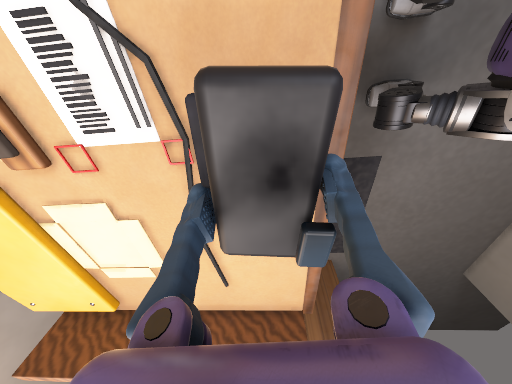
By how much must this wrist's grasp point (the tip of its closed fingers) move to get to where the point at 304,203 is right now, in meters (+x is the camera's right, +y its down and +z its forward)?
(0.022, 0.011, -0.032)

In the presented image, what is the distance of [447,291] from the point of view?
1.868m

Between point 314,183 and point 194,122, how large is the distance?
0.075 m

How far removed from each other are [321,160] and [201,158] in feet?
0.236

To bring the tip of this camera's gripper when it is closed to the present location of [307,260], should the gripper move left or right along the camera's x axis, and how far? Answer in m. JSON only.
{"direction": "right", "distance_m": 0.027}

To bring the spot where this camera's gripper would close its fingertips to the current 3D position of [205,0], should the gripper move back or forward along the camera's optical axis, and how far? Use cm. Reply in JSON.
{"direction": "forward", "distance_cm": 7.6}

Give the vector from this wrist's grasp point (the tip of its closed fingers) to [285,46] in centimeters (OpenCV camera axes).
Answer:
(3.2, -18.3, 9.7)

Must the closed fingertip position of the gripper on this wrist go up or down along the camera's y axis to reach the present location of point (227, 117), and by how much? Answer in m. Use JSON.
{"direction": "up", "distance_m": 0.029}

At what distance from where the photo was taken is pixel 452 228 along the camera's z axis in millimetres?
1382

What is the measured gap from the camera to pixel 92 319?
67.4 cm

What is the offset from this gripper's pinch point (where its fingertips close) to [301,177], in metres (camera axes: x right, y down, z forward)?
(0.018, -0.004, -0.041)

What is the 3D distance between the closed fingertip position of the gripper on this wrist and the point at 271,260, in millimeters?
396

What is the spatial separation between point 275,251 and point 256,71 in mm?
107

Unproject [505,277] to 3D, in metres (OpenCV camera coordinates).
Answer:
(1.903, 0.652, 1.380)

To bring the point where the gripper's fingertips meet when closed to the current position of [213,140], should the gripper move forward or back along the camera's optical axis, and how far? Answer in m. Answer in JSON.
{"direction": "back", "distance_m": 0.050}

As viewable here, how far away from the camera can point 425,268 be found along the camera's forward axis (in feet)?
5.475

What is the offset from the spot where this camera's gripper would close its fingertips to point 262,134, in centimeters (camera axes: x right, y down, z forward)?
(-0.3, -2.2, -5.3)

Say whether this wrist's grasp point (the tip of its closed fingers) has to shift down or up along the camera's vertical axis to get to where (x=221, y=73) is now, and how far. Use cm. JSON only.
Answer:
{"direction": "up", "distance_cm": 4.4}

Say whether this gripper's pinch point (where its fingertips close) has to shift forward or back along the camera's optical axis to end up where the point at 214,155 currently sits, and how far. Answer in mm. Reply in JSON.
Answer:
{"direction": "back", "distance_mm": 46}

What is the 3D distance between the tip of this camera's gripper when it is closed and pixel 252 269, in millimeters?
435
